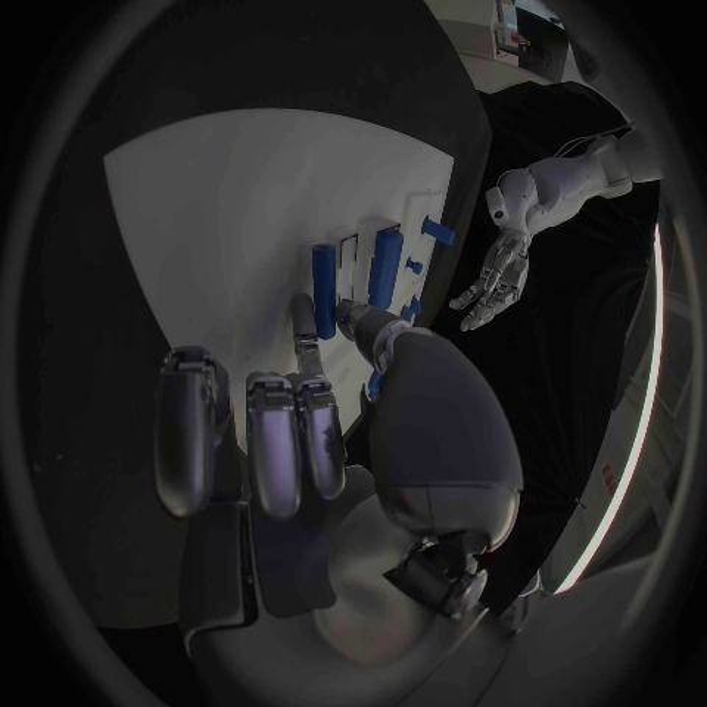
Judging by eye, the point at [500, 357] is 25.3 in from the camera.
From where the picture was taken, the point at [329, 251] is about 4.3 in away.
When the point at [358, 229] and the point at [298, 324] are compared by camera distance, the farther is the point at [358, 229].
The camera is separated from the point at [190, 335] by 3.1 in.
The point at [292, 205] has a depth from the camera of 3.8 in.
The vector from the point at [329, 251] to the point at [190, 335] has a length of 3.3 in.
